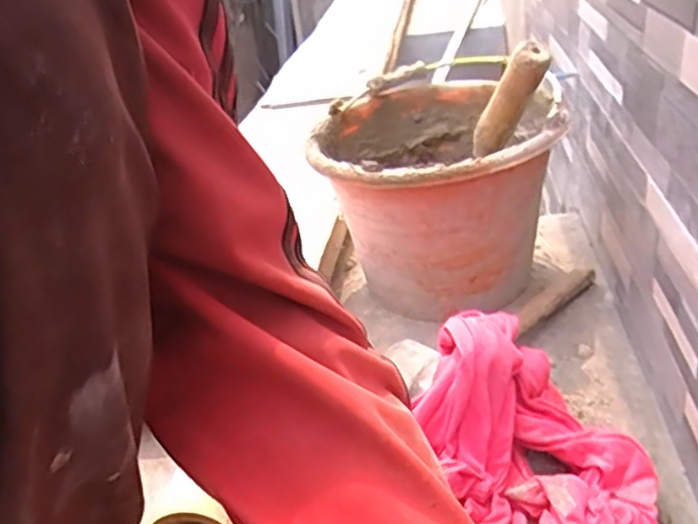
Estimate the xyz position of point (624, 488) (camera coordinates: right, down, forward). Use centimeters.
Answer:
(19.7, 16.2, 47.7)

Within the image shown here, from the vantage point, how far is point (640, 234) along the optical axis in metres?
0.60

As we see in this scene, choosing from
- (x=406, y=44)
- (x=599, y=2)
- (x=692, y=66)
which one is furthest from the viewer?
(x=406, y=44)

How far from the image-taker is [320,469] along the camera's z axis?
10.98 inches

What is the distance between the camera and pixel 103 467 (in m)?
0.23

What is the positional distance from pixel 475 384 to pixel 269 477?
9.36 inches

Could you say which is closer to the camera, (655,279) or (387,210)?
(655,279)

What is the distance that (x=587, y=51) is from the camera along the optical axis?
77.7cm

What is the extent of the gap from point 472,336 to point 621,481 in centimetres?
14.6

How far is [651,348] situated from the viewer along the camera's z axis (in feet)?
1.87

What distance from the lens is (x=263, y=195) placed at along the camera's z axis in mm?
282

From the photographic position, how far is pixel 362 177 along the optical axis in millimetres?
610

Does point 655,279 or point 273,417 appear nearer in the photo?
point 273,417

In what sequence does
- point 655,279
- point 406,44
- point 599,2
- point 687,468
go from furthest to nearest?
point 406,44
point 599,2
point 655,279
point 687,468

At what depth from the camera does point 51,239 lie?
0.546 ft

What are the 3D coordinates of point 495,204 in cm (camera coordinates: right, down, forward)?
(13.9, -5.5, 63.2)

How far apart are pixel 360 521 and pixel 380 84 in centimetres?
61.2

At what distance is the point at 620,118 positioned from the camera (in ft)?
2.12

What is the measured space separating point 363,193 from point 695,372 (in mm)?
312

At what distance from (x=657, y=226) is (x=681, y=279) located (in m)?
0.07

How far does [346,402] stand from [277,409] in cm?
3.4

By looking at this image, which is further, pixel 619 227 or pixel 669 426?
pixel 619 227

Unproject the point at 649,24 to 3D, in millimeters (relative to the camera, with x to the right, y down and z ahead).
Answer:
(241, -190, 536)
